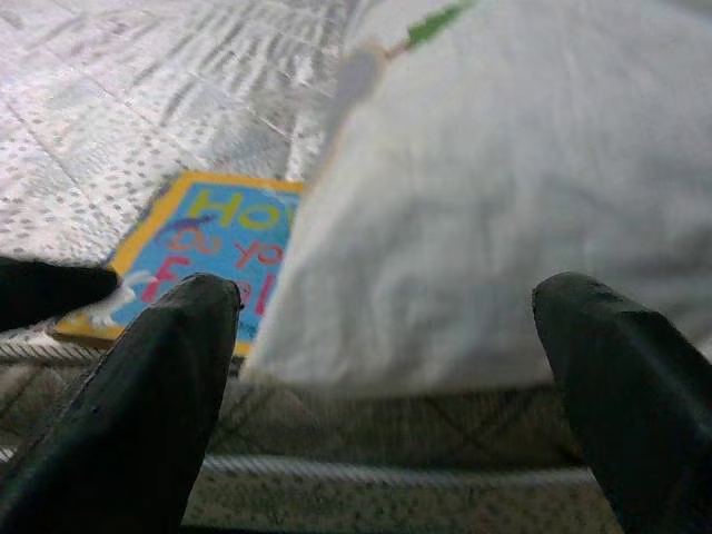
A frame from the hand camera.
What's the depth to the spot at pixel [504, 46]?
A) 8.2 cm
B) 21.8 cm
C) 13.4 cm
B) 21.8 cm
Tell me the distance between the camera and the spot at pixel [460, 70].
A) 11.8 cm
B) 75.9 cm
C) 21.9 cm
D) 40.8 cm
C) 21.9 cm
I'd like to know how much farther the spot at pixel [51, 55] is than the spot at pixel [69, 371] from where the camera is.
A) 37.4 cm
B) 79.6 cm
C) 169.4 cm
A) 37.4 cm
